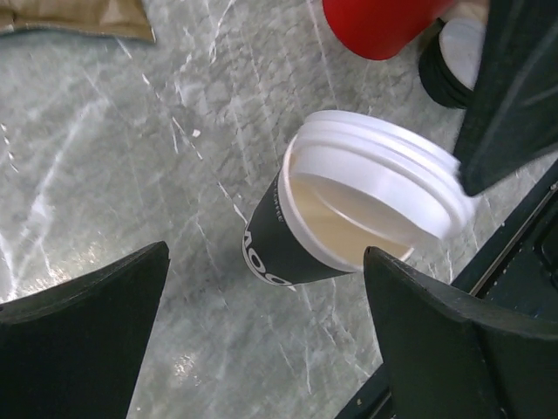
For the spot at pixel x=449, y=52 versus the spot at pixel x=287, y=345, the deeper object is the spot at pixel x=449, y=52.
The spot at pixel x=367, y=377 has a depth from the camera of 0.295 meters.
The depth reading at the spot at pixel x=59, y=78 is 0.245 meters.
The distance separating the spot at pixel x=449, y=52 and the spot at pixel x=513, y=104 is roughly 0.266 meters.
